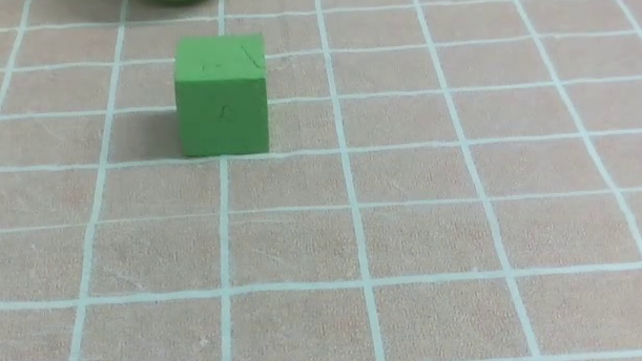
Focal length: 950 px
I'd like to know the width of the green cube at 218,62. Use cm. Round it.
My estimate is 3 cm.
